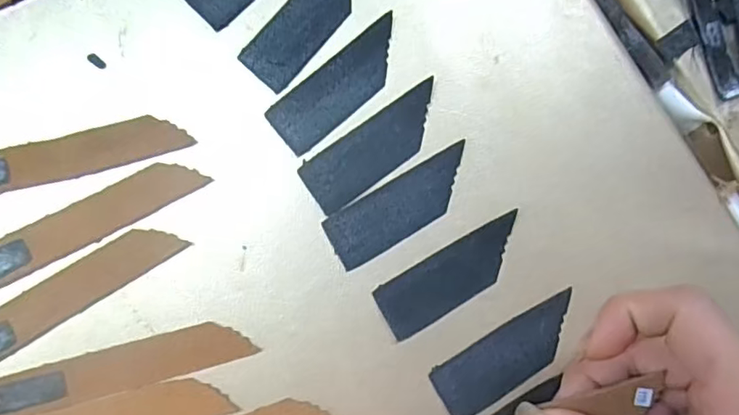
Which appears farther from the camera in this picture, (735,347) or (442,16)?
(442,16)

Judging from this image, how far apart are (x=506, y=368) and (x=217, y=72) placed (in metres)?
0.166

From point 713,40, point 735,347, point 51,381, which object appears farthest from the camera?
point 713,40

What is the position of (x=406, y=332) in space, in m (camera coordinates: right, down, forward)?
(0.014, 0.050, 0.231)

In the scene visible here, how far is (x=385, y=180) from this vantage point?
0.779 feet

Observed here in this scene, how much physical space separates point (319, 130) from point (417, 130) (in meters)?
0.040

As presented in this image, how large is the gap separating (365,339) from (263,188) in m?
0.072

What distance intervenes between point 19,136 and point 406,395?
18.3cm

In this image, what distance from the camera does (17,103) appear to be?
22.9 cm

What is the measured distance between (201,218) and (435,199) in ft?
0.309

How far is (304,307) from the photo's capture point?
23.1cm

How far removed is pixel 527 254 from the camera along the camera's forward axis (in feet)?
0.776

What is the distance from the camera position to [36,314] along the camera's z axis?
0.223 metres

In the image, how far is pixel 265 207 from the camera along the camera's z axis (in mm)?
234

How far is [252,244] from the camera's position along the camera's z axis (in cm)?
23.2

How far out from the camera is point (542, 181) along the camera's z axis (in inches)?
9.43

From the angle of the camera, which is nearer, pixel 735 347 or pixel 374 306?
pixel 735 347

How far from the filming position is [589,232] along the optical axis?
23.9 cm

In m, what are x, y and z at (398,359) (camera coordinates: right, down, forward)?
(0.012, 0.060, 0.231)

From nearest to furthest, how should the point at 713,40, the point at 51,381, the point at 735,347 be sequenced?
1. the point at 735,347
2. the point at 51,381
3. the point at 713,40

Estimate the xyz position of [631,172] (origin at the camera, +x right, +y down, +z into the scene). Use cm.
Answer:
(10.9, -1.5, 24.3)

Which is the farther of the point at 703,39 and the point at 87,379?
the point at 703,39

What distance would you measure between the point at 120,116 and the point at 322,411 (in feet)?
0.461
